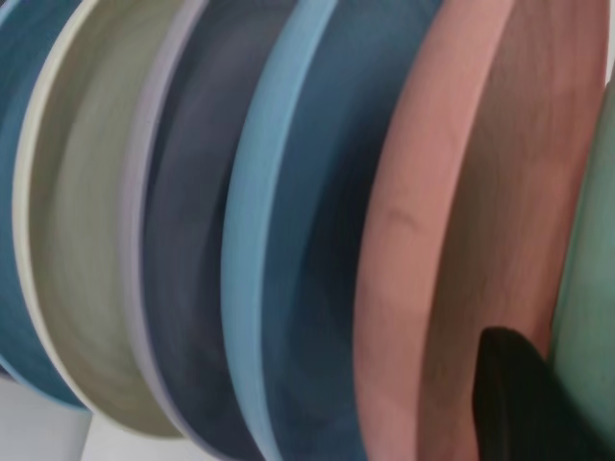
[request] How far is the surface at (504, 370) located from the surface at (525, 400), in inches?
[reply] roughly 0.4 inches
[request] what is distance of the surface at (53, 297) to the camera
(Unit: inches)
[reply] roughly 6.8 inches
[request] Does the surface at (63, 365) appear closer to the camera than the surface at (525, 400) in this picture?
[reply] nope
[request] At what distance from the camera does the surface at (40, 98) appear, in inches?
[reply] roughly 6.1 inches
